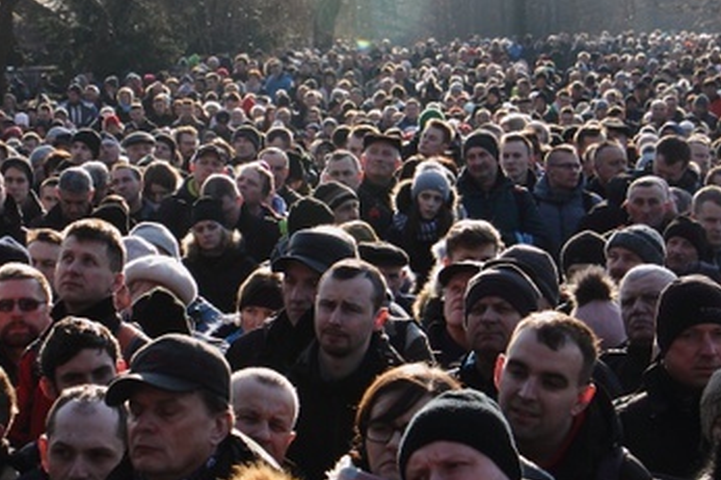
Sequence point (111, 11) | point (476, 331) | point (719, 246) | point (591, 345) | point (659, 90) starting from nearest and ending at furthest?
point (591, 345)
point (476, 331)
point (719, 246)
point (659, 90)
point (111, 11)

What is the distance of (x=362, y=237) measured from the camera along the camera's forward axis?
9.82m

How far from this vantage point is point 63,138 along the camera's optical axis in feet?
64.5

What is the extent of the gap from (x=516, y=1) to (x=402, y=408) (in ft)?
200

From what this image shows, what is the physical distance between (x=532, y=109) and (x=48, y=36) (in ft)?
54.1

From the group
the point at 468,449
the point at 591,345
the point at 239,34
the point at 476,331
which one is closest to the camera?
the point at 468,449

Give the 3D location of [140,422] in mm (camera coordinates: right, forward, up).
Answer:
(-617, 4793, -512)

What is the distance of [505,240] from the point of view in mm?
12522

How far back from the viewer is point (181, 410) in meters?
4.81

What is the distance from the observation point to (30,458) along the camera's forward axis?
6.15m

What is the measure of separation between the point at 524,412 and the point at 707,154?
12.1 metres

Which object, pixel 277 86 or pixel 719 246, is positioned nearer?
pixel 719 246

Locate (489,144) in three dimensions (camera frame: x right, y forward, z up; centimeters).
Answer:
(95, 1279, 71)

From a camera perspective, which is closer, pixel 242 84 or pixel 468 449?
pixel 468 449

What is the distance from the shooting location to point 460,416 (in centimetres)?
439

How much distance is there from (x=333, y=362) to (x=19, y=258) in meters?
2.86

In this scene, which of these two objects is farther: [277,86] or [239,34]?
[239,34]

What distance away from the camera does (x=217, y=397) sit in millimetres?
4936

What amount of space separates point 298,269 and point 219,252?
3.24 metres

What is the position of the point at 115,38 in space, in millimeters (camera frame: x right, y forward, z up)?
(-5683, 39848, 4670)

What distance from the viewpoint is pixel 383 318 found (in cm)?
701

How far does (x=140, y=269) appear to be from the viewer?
8.48m

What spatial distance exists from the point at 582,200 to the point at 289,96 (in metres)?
20.5
